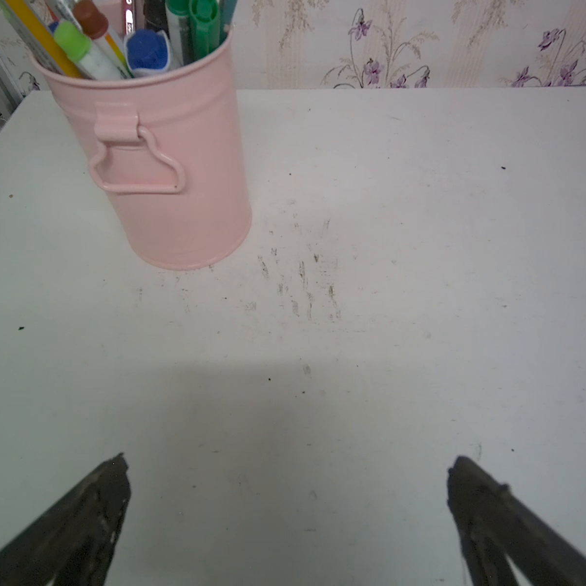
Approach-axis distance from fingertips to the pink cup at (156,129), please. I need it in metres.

0.103 metres

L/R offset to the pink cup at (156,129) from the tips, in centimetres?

left: 5.9 centimetres

